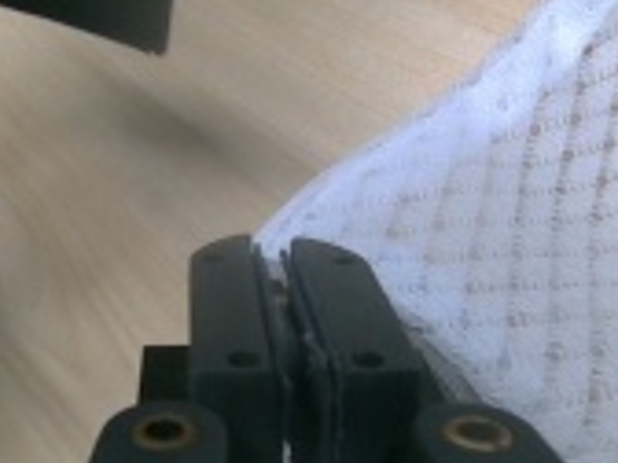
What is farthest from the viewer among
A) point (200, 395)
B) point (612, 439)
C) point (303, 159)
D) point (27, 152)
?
point (27, 152)

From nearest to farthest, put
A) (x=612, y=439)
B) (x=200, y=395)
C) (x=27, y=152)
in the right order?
(x=200, y=395) < (x=612, y=439) < (x=27, y=152)

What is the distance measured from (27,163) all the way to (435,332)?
0.16 meters

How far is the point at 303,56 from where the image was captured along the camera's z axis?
0.20 m

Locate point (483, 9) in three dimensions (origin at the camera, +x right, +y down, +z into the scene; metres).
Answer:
(0.036, -0.046, 0.174)

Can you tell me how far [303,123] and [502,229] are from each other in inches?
2.54

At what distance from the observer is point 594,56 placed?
0.15 m

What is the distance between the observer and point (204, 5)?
0.23 metres

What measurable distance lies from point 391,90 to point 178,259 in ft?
0.21

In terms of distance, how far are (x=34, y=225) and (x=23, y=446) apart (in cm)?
6.7

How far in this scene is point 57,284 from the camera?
0.721ft

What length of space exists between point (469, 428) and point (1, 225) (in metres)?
0.21

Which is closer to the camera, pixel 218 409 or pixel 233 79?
pixel 218 409

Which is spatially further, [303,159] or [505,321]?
[303,159]

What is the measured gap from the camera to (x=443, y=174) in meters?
0.15

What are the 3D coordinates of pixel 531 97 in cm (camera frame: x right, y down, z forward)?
(4.1, -2.5, 15.6)

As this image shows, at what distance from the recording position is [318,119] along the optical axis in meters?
0.19

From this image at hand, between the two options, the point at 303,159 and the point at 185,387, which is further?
the point at 303,159

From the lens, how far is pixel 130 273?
20.5 centimetres

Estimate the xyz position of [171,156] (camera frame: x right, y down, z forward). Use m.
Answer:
(-0.037, -0.020, 0.212)

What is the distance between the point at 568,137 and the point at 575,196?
0.01m

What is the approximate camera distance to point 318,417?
0.08 m

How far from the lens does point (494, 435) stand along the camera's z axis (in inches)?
2.79
